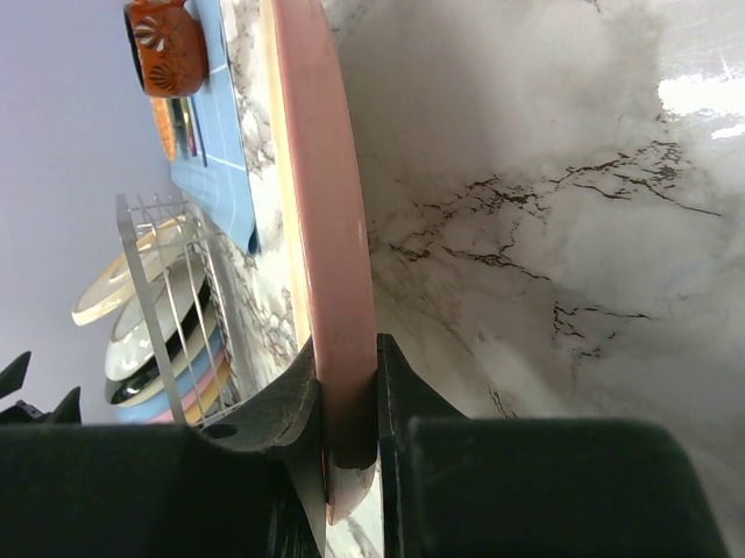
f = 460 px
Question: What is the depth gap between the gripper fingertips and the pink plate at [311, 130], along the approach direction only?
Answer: 0.6 centimeters

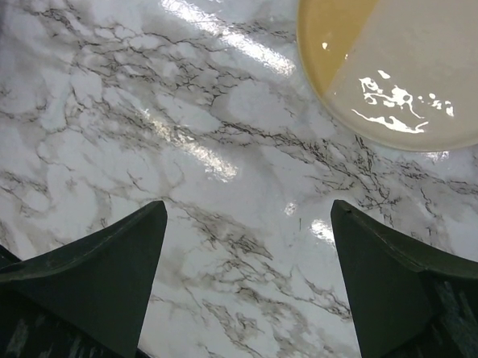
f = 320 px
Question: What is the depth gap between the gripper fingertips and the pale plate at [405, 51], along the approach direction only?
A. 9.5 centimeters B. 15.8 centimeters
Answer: B

